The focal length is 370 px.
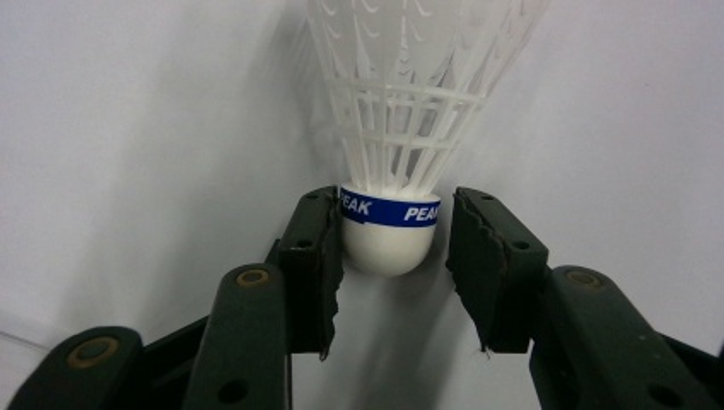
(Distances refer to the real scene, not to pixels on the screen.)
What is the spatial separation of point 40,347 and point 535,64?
0.173 meters

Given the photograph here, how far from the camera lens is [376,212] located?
8.1 centimetres

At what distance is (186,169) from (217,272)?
0.107ft

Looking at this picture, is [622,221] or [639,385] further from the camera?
[622,221]

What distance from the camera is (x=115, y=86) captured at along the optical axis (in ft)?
0.374

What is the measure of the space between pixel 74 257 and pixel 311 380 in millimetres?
80

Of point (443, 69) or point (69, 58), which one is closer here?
point (443, 69)

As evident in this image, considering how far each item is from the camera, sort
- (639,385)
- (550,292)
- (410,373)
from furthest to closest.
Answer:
(410,373) > (550,292) > (639,385)

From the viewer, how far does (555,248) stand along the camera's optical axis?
0.366ft

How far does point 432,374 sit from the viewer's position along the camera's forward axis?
0.109m

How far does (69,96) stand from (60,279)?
0.056m

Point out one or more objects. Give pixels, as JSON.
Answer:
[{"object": "blue band marked PEAK", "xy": [390, 212]}]

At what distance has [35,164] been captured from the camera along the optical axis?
0.112 meters

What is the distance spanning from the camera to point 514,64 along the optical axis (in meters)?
0.115

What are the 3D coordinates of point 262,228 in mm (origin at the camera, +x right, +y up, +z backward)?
(-30, -7, -112)

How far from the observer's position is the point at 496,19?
72mm

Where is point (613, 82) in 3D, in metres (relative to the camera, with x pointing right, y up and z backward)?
(0.078, 0.038, -0.114)

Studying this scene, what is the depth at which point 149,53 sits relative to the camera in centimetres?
11.5
